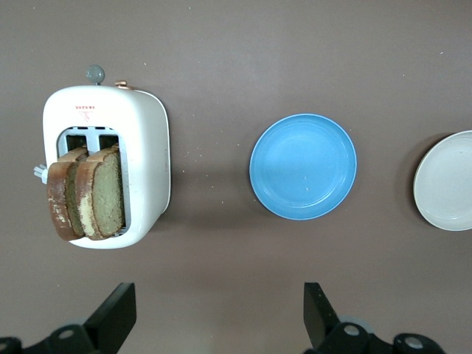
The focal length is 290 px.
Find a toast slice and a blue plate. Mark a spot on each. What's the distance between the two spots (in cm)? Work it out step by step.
Toast slice: at (61, 172), depth ≈ 31.8 cm
Blue plate: at (304, 161), depth ≈ 54.1 cm
Offset in the image plane ≈ 32.3 cm
Depth offset = 54.1 − 31.8 = 22.3 cm
Distance = √(offset in the image plane² + depth offset²) = √(32.3² + 22.3²) = 39.3 cm
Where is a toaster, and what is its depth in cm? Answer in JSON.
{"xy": [96, 116], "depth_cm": 35.7}
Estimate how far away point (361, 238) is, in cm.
58.6
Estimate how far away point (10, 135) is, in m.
0.513
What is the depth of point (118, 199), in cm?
38.1
